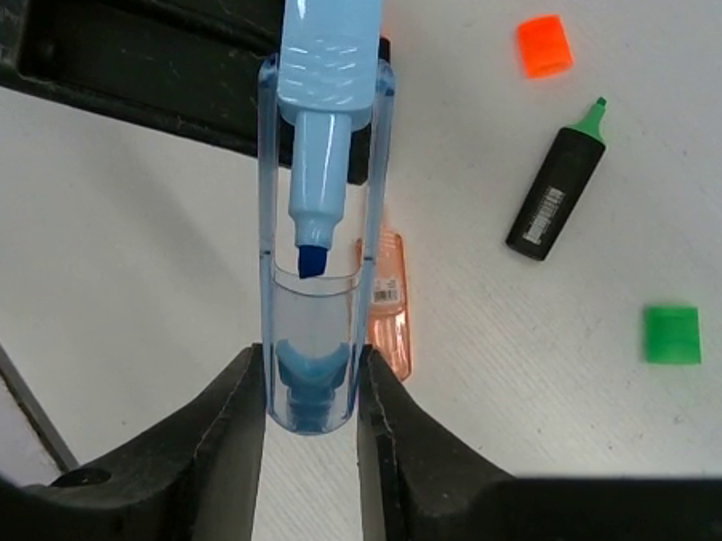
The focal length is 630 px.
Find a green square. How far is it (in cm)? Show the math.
Location: (671, 343)
Opposite edges: (672, 306), (672, 364)
Span in pixels = 364 - 306 = 58 px
Real span ≈ 3.1 cm
Depth = focal length * real span / span in pixels = 630 * 3.1 / 58 = 33.7 cm
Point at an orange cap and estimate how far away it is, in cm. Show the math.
Location: (543, 44)
Opposite edges: (535, 18), (551, 75)
Span in pixels = sqrt((551 - 535)^2 + (75 - 18)^2) = 59 px
Real span ≈ 3.4 cm
Depth = focal length * real span / span in pixels = 630 * 3.4 / 59 = 36.3 cm
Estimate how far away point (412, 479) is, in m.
0.075
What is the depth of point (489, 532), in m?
0.040
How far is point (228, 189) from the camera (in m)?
0.384
